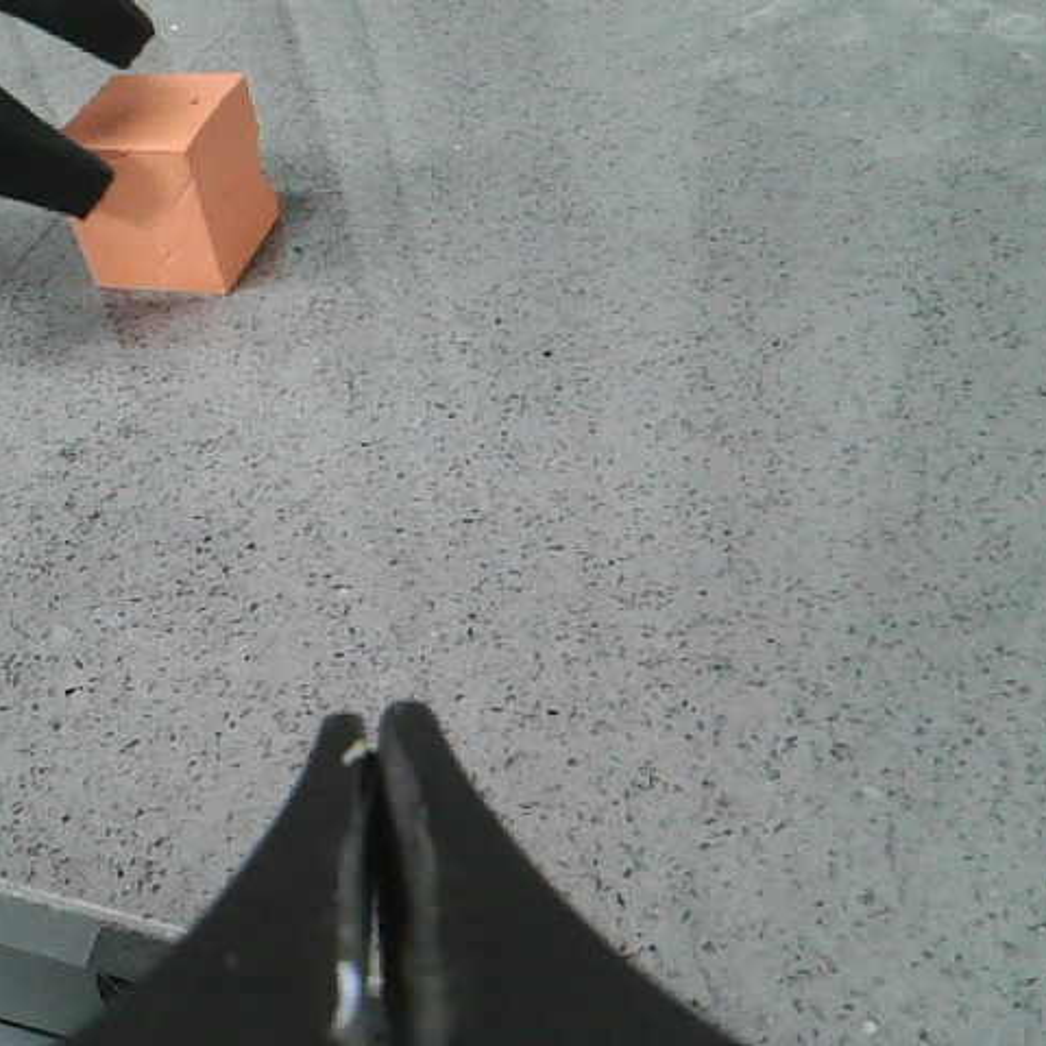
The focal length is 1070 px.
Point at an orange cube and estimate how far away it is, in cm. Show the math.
Pixel: (184, 219)
Opposite edges: (173, 75), (173, 288)
Size in pixels = 288 − 75 = 213 px
Real size ≈ 8.3 cm
Distance from the camera = focal length × real size / size in pixels = 1070 × 8.3 / 213 = 41.7 cm
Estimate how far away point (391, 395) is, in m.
0.368
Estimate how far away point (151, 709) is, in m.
0.288
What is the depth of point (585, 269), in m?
0.403
